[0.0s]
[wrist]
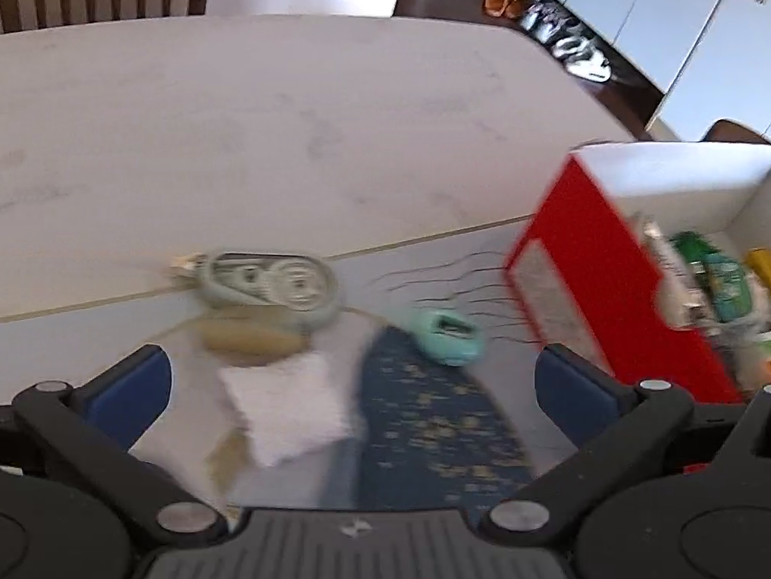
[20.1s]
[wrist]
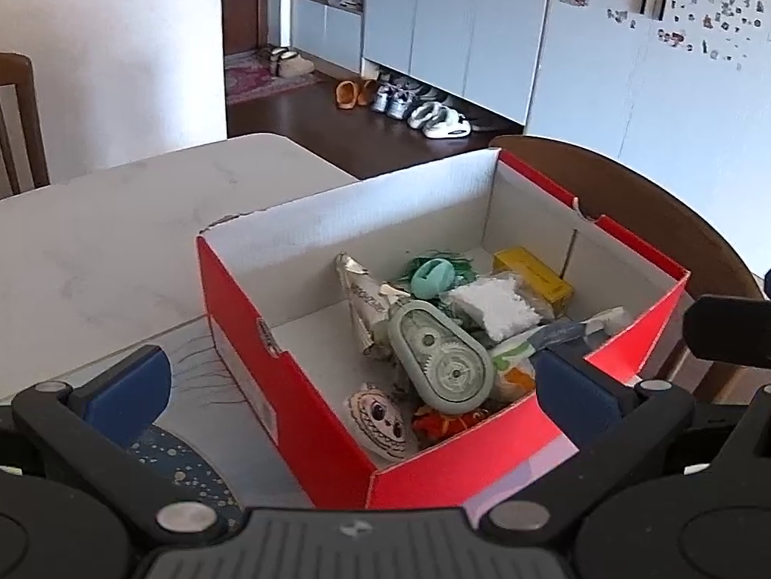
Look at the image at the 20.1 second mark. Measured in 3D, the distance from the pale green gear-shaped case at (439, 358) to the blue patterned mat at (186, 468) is 178 millimetres.
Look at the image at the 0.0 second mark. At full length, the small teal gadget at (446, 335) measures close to 46 millimetres.
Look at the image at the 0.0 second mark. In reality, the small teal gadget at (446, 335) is 31 millimetres wide.
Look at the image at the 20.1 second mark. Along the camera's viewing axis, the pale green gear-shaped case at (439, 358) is 348 millimetres out.
